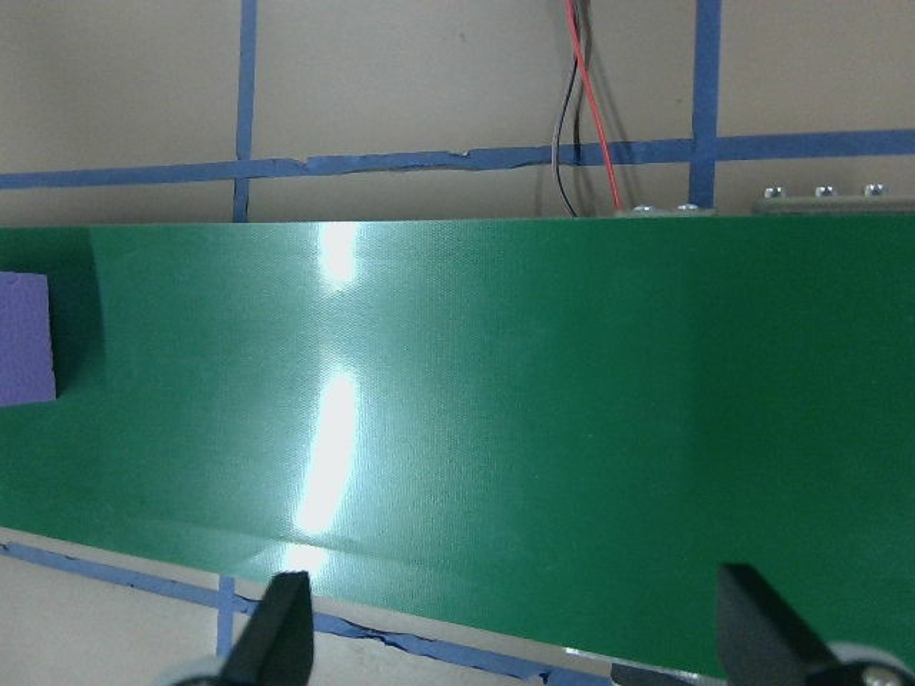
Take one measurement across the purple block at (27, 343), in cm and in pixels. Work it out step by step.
Actual span ≈ 6.1 cm
Edge pixels: (27, 273), (27, 402)
Span in pixels = 402 - 273 = 129 px
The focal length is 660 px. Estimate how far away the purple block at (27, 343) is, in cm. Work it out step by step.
Distance from the camera = focal length * actual span / span in pixels = 660 * 6.1 / 129 = 31.2 cm
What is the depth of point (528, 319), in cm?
23.9
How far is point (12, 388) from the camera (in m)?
0.302
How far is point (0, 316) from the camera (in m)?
0.298
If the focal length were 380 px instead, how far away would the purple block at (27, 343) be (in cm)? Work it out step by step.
Distance from the camera = focal length * actual span / span in pixels = 380 * 6.1 / 129 = 18.0 cm
